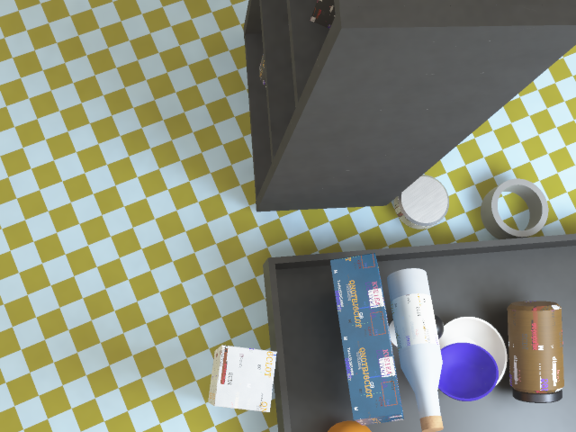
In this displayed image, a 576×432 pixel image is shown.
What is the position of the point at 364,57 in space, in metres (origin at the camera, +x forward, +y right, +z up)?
(0.677, 0.065, 0.135)

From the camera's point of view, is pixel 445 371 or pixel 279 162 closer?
pixel 279 162

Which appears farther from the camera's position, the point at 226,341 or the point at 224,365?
the point at 226,341

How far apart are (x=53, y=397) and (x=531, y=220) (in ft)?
2.651

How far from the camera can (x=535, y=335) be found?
1199 millimetres

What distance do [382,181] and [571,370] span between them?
467 millimetres

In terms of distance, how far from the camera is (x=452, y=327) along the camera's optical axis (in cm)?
125.8

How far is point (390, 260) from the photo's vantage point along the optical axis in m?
1.287

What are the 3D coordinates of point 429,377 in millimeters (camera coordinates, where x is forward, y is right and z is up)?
(1122, 199, -227)

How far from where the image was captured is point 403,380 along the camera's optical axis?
1.251 meters

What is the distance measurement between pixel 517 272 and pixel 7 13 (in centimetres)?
92.9

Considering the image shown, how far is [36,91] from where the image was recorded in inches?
49.95

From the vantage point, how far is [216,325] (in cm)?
123.2

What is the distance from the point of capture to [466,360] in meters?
1.229

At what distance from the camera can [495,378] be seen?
46.47 inches

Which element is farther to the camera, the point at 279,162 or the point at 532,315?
the point at 532,315

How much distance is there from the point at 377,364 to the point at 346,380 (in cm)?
21.0
